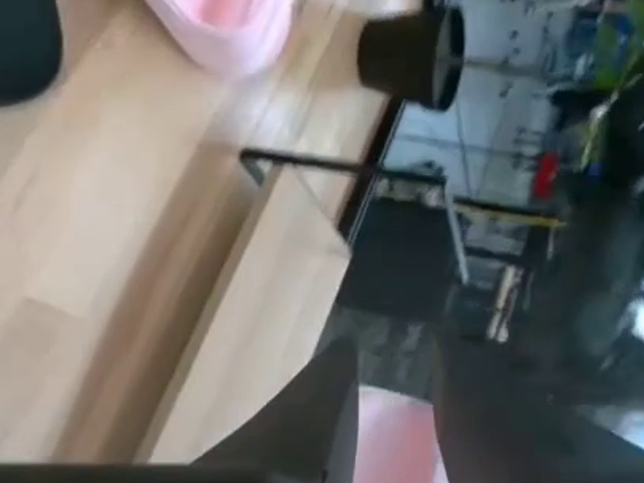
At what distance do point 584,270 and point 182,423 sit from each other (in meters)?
0.30

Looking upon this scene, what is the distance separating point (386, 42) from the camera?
576mm

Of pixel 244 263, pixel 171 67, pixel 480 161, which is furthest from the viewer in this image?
pixel 480 161

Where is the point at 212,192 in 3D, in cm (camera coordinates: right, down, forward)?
(-8.8, -4.0, 43.0)

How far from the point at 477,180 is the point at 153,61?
4437mm

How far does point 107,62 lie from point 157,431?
0.24 m

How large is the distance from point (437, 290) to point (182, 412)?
2.29 meters

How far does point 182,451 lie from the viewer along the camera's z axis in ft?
1.27

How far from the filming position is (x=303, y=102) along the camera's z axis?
0.52 meters

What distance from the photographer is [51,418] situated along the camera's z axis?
335mm

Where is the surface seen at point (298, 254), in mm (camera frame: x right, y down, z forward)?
(-20, 12, 481)

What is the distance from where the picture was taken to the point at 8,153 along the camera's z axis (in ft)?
0.91

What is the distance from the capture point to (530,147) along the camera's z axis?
4.52 metres

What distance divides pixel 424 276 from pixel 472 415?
8.443 ft

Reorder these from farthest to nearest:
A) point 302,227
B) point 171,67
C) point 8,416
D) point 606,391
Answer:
point 302,227
point 171,67
point 8,416
point 606,391

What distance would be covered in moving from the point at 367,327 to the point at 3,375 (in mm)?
2942

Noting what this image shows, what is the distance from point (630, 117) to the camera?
31.0 cm

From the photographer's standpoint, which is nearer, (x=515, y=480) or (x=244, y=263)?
(x=515, y=480)

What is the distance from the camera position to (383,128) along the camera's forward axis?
70.1 cm

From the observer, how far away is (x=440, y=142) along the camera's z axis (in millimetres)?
3546

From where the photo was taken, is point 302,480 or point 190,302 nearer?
point 302,480

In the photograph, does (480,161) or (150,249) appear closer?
(150,249)

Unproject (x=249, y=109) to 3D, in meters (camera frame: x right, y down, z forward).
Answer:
(-0.061, -0.112, 0.449)
